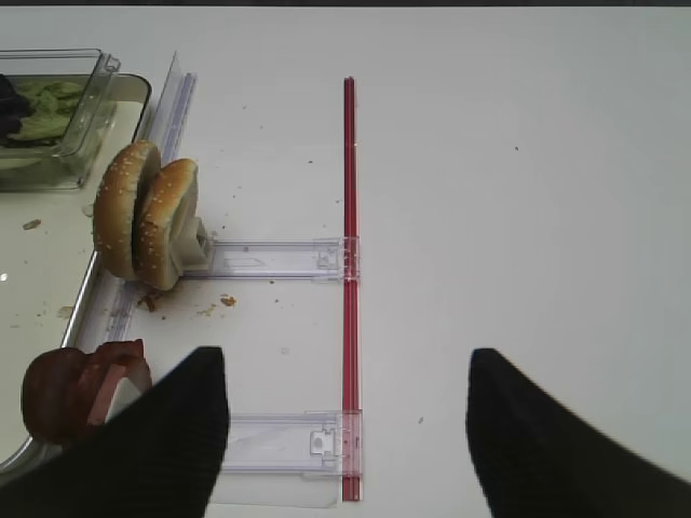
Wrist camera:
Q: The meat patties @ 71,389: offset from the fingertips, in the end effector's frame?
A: Left by 5.9 inches / down by 4.2 inches / forward by 5.6 inches.
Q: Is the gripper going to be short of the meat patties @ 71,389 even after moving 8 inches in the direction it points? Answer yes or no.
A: No.
